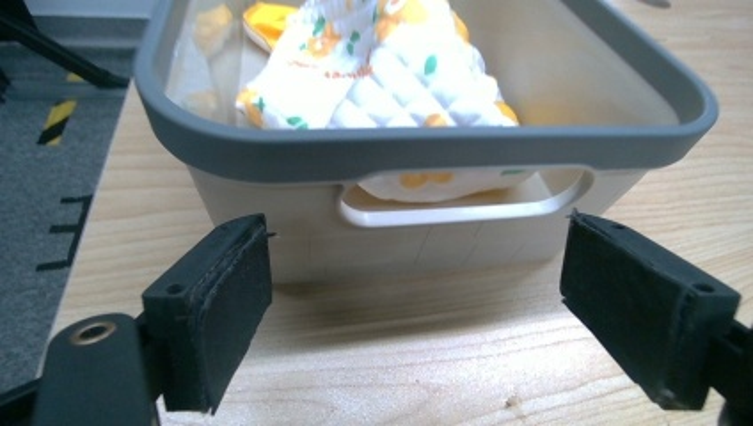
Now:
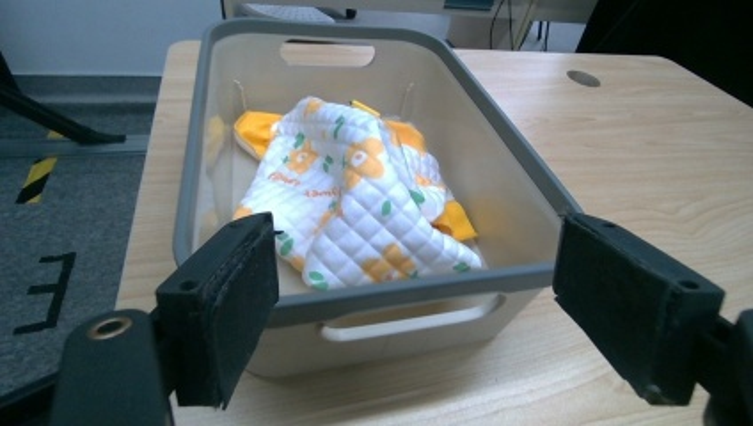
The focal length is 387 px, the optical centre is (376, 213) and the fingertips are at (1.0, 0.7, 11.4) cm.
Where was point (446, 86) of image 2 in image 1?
out of view
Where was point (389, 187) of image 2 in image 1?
[436, 35]
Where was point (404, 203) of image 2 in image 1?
[454, 57]
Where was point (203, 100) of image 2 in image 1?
out of view
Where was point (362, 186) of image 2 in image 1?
[399, 35]
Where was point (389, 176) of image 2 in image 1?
[436, 22]
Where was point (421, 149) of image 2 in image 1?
[466, 41]
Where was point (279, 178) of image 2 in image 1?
[294, 64]
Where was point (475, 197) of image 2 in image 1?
[529, 104]
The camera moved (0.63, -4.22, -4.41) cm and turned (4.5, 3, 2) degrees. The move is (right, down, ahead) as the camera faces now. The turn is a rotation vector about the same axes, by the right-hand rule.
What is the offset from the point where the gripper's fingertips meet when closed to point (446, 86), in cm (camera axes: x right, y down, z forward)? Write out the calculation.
In image 1: out of view, so can't triangulate
Depth ≈ 32.4 cm
Right of the camera = (x − centre x) × depth ÷ focal length = (446 − 376) × 32.4 ÷ 387 = 5.9 cm
Down from the camera = (y − centre y) × depth ÷ focal length = (86 − 213) × 32.4 ÷ 387 = -10.6 cm
Offset = (right, down, depth) − fingertips = (5.9, -10.6, 32.4) − (1.0, 0.7, 11.4) = (4.9, -11.3, 21.0) cm
Is that point where the fingertips would close? no
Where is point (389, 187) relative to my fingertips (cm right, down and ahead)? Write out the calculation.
In image 1: (436, 35)
Lens distortion: small
Corrected for the turn = (436, 35) rotated by (-4.5, -3, -2) degrees = (408, 70)
Parallax in y = 70 − 187 = -117 px
Pixels from centre = 70 − 213 = -143 px
Depth = (focal length × move down − pixels from centre × move ahead) ÷ parallax = (387 × (-4.22) − (-143) × (-4.41)) ÷ (-117) = (-1633.14 − 630.63) ÷ (-117) = -2263.77 ÷ (-117) = 19.3 cm
Right of the camera = (x − centre x) × depth ÷ focal length = (389 − 376) × 19.3 ÷ 387 = 0.6 cm
Down from the camera = (y − centre y) × depth ÷ focal length = (187 − 213) × 19.3 ÷ 387 = -1.3 cm
Offset = (right, down, depth) − fingertips = (0.6, -1.3, 19.3) − (1.0, 0.7, 11.4) = (-0.4, -2.0, 7.9) cm
Is that point where the fingertips would close? no
